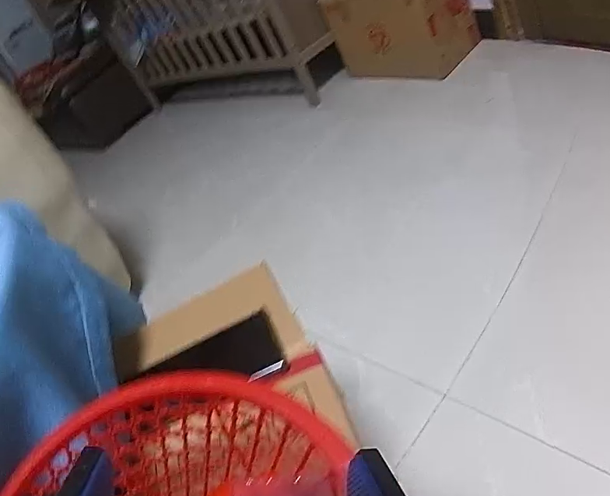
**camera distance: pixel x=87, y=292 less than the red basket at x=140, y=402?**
no

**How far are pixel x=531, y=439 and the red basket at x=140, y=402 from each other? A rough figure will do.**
67cm

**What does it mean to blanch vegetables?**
Boil them briefly, then cool them quickly

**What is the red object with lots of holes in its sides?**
It is a plastic basket.

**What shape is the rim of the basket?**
Round

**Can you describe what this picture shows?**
It shows a room with a pale tiled floor, a red plastic basket and a cardboard box in the foreground, blue cloth on the left, and slatted wooden furniture and another cardboard box in the background.

